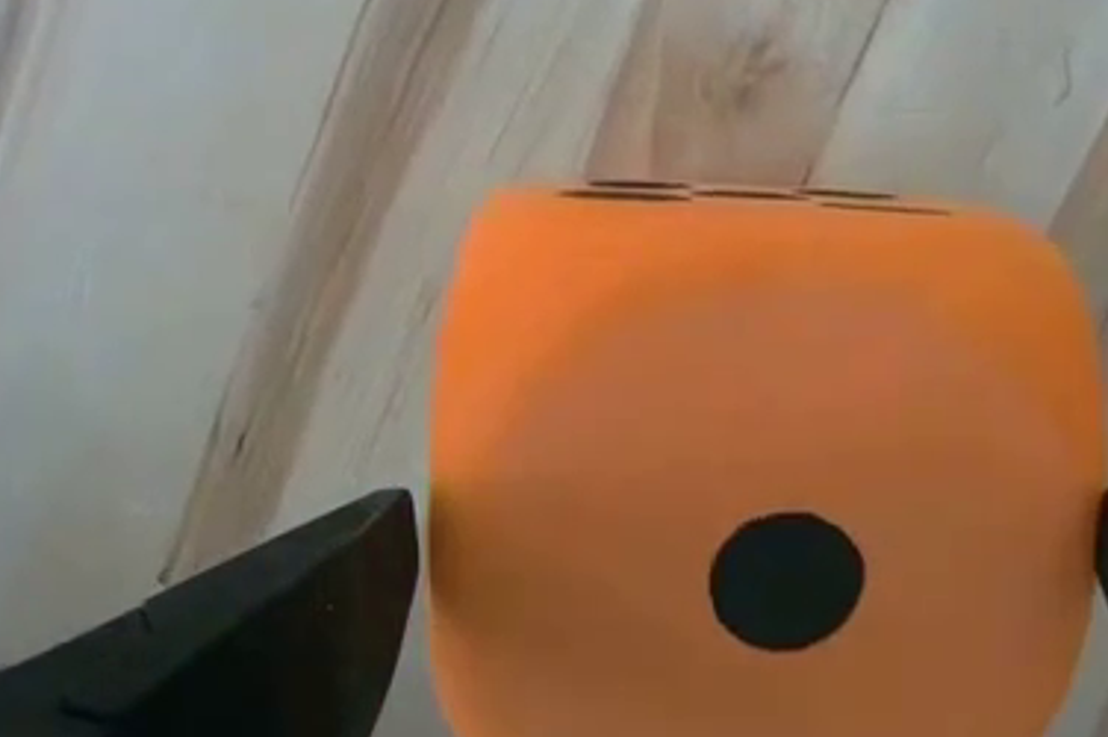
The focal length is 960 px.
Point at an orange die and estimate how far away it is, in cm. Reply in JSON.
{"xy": [767, 420], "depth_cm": 10.2}
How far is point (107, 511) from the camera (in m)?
0.187
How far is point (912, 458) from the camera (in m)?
0.104
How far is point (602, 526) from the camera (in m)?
0.104
